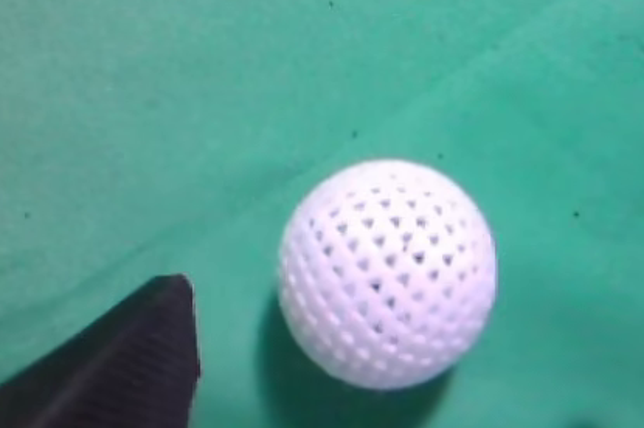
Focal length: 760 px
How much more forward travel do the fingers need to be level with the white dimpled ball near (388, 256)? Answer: Approx. 0.006 m
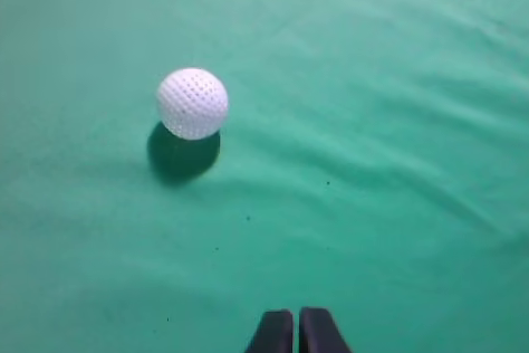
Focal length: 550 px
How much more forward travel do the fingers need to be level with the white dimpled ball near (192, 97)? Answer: Approx. 0.188 m
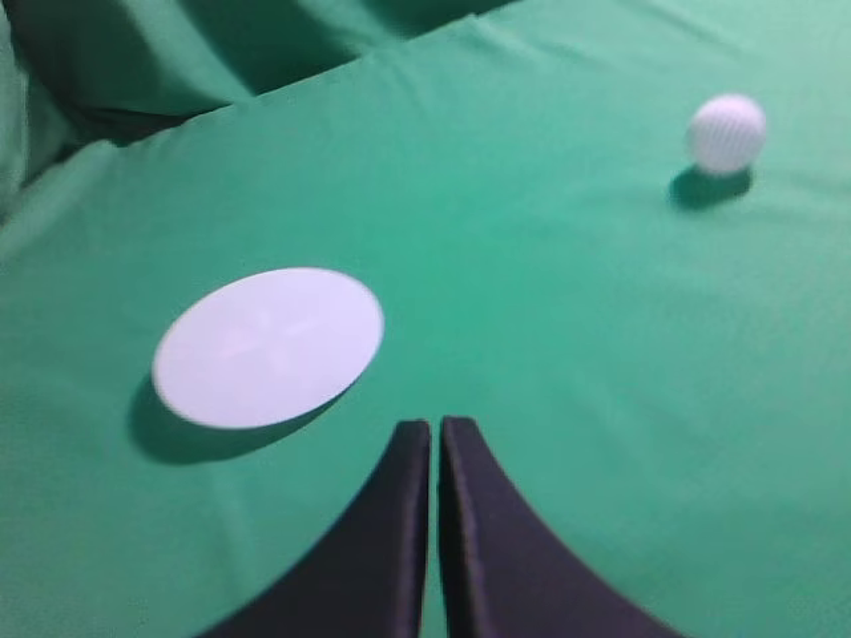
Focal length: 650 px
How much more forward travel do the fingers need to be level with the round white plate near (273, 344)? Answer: Approx. 0.206 m
